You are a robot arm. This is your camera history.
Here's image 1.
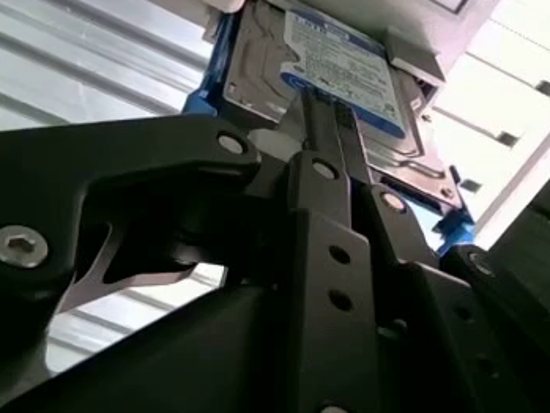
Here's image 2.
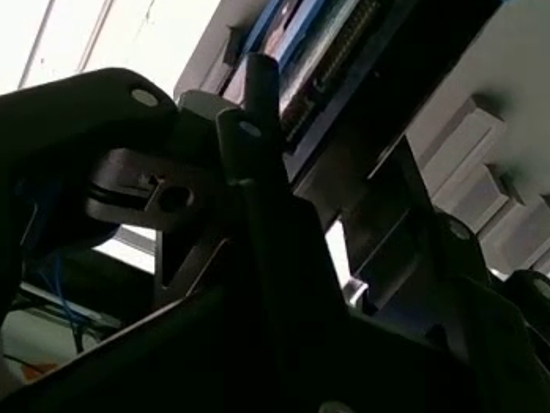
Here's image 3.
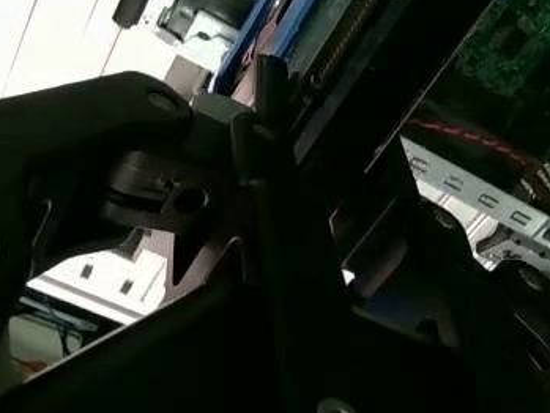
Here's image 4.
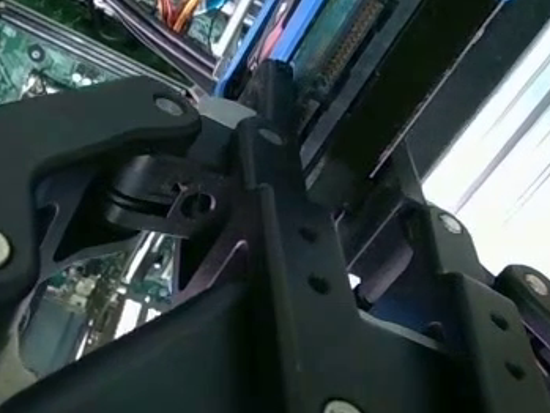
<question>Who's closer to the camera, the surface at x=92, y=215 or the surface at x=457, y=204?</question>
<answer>the surface at x=92, y=215</answer>
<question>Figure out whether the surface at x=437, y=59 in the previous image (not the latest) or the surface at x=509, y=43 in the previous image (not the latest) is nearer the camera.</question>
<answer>the surface at x=437, y=59 in the previous image (not the latest)</answer>
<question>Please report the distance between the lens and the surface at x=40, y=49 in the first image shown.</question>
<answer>about 37.0 cm</answer>
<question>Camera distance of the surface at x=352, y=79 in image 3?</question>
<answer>about 12.8 cm</answer>
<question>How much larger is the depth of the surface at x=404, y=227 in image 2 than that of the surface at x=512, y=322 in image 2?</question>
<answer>about 2.9 cm</answer>
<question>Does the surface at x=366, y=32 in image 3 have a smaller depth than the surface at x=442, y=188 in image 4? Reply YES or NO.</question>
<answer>YES</answer>
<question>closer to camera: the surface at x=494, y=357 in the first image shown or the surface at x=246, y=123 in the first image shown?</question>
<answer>the surface at x=494, y=357 in the first image shown</answer>
